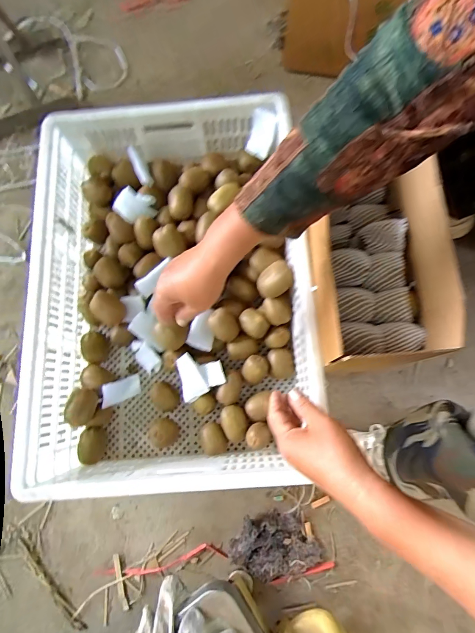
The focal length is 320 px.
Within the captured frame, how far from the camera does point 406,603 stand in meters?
0.53

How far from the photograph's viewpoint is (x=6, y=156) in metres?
0.78

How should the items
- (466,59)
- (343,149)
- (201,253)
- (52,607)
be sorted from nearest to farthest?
(466,59) → (343,149) → (201,253) → (52,607)

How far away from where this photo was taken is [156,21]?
86.8cm

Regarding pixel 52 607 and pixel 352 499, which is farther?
pixel 52 607

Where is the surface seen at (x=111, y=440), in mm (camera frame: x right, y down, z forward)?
(-235, 232, 606)

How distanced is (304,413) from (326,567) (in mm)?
376

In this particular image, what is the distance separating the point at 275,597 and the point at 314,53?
1.09 meters

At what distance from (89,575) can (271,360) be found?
48.9 cm

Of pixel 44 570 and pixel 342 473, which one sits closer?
pixel 342 473

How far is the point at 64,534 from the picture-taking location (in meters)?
0.58

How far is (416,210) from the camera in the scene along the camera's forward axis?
45.6cm

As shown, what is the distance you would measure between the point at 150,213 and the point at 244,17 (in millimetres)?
704

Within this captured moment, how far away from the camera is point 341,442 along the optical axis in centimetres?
31.7

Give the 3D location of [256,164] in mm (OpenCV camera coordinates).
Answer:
(39, -302, 647)

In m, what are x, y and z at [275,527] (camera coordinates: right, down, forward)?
(0.066, 0.363, 0.554)

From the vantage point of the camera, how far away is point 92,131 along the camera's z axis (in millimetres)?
607

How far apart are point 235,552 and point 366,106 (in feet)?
2.05

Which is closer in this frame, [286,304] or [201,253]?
[201,253]

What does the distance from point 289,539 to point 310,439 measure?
1.104 feet

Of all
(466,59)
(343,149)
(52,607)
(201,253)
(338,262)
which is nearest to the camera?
(466,59)

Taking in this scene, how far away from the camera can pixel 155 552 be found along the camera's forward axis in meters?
0.56

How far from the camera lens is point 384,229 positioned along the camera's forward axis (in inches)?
19.17
